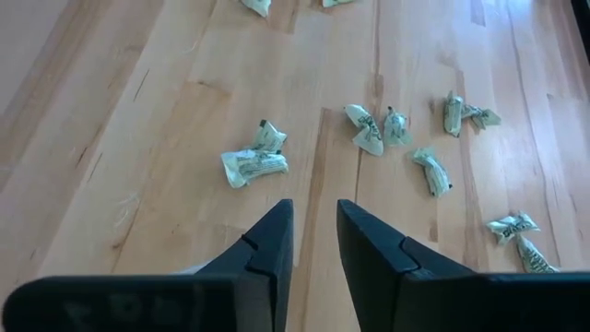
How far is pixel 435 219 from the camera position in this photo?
288mm

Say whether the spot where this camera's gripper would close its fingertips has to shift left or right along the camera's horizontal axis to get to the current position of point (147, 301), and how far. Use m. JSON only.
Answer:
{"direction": "left", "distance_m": 0.027}

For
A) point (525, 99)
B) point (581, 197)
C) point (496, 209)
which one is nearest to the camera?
point (496, 209)

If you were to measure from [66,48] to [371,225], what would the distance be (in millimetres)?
303

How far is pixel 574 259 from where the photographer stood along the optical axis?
31.1cm

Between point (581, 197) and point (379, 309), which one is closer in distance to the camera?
point (379, 309)

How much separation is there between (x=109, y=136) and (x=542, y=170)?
453 mm

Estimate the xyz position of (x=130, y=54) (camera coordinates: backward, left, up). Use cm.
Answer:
(-27.1, 14.8, 10.0)

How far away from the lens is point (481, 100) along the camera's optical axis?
0.364m

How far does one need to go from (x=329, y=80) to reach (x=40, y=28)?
0.875 feet

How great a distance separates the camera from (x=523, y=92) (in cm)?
38.8

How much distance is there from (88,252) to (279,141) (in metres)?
0.165

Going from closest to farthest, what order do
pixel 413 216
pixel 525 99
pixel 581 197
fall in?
pixel 413 216 < pixel 581 197 < pixel 525 99

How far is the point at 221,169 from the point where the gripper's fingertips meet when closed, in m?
0.162

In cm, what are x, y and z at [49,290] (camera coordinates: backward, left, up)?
(-3.4, 2.8, -1.4)

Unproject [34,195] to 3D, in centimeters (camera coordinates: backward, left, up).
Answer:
(-21.4, 18.6, -2.3)

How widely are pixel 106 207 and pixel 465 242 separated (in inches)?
12.38

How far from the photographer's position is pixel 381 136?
30.7cm

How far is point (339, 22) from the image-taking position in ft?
1.151

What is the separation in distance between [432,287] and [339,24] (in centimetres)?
35.2

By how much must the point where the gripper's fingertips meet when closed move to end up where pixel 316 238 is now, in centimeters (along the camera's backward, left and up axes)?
(-14.5, -0.9, -4.4)

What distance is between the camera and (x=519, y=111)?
0.374m

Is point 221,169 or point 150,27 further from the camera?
point 150,27

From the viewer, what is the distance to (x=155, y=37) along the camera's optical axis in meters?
0.284

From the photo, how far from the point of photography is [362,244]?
0.269 feet

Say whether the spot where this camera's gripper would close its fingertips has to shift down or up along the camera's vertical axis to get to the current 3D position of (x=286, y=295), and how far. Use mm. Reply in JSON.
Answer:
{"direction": "down", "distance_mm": 17}

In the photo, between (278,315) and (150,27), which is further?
(150,27)
